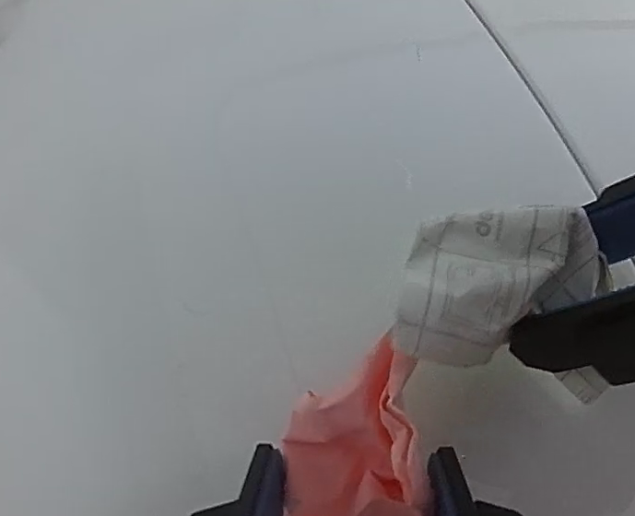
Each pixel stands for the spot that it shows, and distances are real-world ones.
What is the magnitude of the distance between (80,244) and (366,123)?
0.097 metres

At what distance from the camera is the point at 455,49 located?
19.8cm

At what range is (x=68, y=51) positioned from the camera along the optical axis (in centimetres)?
20.9

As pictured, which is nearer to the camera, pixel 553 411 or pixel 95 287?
pixel 553 411

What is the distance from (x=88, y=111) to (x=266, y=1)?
0.273ft

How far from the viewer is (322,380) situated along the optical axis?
140mm

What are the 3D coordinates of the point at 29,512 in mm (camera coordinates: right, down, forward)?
(-78, 64, 126)

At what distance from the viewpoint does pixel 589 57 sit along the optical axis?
7.77 inches

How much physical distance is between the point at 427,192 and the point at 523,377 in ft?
0.202

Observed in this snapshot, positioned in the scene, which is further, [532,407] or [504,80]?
[504,80]

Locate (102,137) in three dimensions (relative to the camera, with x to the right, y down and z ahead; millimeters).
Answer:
(-74, -43, 183)

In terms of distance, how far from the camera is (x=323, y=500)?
113mm

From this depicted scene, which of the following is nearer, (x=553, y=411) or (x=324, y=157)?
(x=553, y=411)

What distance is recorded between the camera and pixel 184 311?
0.151 m

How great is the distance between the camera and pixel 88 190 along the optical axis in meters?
0.173

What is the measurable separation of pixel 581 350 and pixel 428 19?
0.152m

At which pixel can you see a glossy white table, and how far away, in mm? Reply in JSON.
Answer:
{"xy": [40, 193], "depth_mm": 174}

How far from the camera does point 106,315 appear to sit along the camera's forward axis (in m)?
0.152
